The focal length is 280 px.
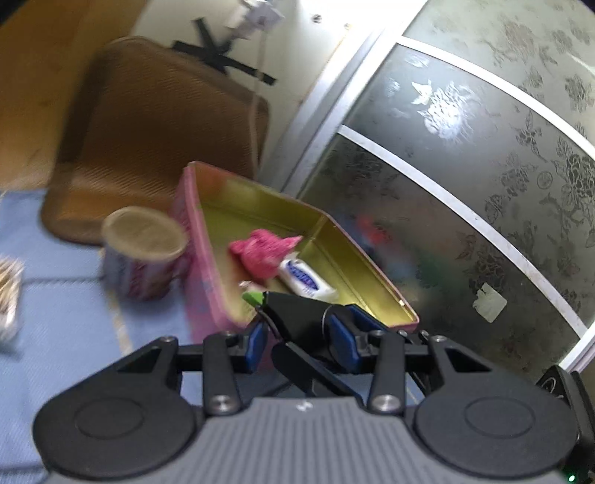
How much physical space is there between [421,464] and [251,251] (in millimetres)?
315

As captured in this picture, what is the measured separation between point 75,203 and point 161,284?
182mm

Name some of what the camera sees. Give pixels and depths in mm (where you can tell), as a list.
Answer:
- round can [145, 257]: 203 mm
- patterned frosted glass door [465, 168]
- blue cloth [74, 317]: 164 mm
- brown cushion [160, 142]: 362 mm
- pink tin [203, 238]
- white packet [305, 279]

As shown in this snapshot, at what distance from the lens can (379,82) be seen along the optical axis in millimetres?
508

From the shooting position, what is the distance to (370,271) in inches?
17.85

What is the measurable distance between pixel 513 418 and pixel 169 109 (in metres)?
0.473

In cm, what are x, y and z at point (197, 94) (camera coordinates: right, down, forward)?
(-17.2, -25.1, 36.1)

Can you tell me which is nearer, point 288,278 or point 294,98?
point 288,278

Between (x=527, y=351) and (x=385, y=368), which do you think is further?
(x=527, y=351)

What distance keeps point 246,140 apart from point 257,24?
8.51 inches

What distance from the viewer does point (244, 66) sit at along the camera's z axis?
0.413 m

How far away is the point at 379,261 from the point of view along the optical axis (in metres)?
0.528

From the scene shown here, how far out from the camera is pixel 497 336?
0.395 m

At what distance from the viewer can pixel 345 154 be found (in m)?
0.566

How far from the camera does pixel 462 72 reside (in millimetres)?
403

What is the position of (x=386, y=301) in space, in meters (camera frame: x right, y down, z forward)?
(0.127, 0.076, 0.413)

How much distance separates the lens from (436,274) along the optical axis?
0.464 metres

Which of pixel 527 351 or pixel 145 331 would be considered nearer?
pixel 145 331
